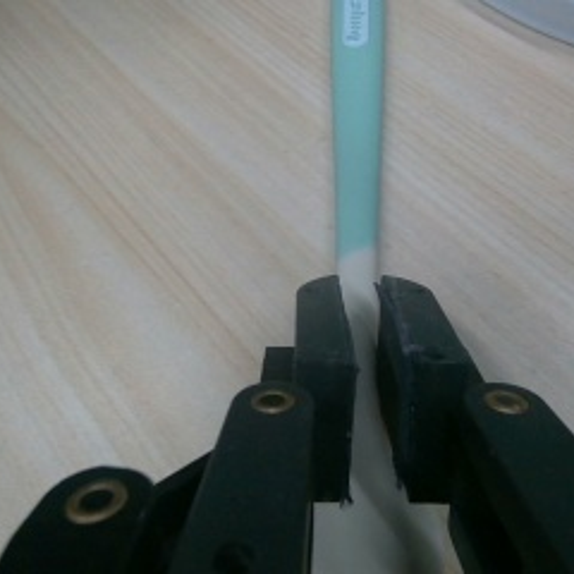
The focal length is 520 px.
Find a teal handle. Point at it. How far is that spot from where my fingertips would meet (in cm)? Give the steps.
Where the fingertips would meet: at (355, 316), depth ≈ 11.2 cm
Teal handle: at (355, 53), depth ≈ 14.7 cm
Forward = object depth − fingertip depth = 14.7 − 11.2 = 3.5 cm
Right of the fingertips ≈ 0.3 cm
Down from the fingertips ≈ -7.2 cm
Straight-line distance = √(forward² + right² + down²) = √(3.5² + 0.3² + (-7.2)²) = 8.0 cm
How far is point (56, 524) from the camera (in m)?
0.05
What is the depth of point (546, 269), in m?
0.12
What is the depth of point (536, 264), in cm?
11.9
